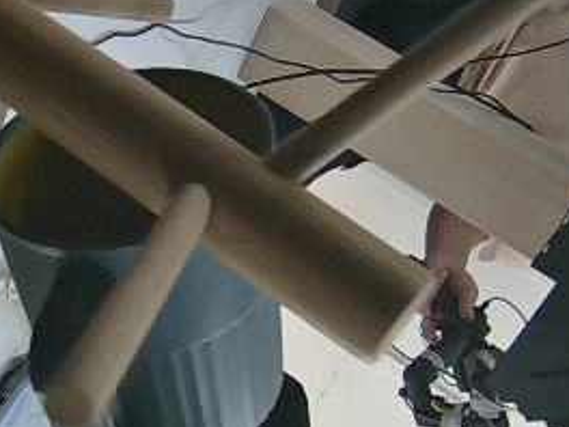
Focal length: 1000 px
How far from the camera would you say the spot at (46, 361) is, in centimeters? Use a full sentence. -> The spot at (46, 361) lies at roughly 24.1 centimeters from the camera.
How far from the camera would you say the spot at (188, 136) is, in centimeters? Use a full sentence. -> The spot at (188, 136) lies at roughly 23.4 centimeters from the camera.
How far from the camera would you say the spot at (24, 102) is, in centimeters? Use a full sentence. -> The spot at (24, 102) lies at roughly 24.6 centimeters from the camera.
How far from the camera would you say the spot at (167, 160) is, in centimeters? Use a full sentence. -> The spot at (167, 160) lies at roughly 23.2 centimeters from the camera.
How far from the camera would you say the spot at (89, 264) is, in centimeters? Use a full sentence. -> The spot at (89, 264) lies at roughly 25.0 centimeters from the camera.
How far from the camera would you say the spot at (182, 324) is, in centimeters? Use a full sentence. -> The spot at (182, 324) lies at roughly 27.3 centimeters from the camera.
